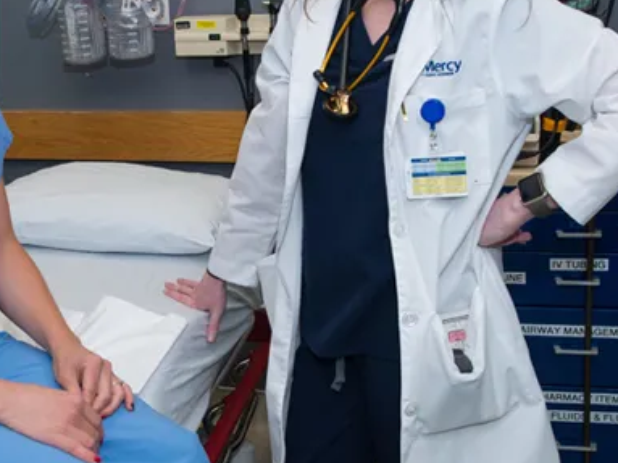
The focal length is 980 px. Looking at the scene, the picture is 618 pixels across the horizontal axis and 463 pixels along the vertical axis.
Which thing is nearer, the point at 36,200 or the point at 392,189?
the point at 392,189

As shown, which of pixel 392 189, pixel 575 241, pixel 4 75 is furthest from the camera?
pixel 4 75

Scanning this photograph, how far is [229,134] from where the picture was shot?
270 cm

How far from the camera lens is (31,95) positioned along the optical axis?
9.33 ft

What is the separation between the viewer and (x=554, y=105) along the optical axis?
1.55 metres

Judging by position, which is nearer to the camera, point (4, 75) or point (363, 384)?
point (363, 384)

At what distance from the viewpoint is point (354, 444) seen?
163 cm

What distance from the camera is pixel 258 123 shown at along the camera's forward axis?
5.32 ft

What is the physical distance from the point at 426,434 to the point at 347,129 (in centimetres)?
48

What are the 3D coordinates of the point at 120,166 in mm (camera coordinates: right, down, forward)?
(-503, -171, 2554)

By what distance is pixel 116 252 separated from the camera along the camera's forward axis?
7.47 ft

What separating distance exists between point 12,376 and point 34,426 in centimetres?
19

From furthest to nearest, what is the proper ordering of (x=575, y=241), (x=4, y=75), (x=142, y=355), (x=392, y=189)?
(x=4, y=75) > (x=575, y=241) > (x=142, y=355) > (x=392, y=189)

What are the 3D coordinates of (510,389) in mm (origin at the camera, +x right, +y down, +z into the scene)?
(308, 243, 1591)

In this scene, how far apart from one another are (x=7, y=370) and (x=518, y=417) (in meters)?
0.80

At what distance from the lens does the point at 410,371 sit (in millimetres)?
1494

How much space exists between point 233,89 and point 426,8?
1.29 metres

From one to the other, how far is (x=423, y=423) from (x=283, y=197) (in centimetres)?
42

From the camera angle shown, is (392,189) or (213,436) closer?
(392,189)

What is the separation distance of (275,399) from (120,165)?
1.16 meters

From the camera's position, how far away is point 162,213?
88.5 inches

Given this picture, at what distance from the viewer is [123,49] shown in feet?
8.64

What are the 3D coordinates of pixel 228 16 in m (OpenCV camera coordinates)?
(-0.22, -0.58, 2.60)
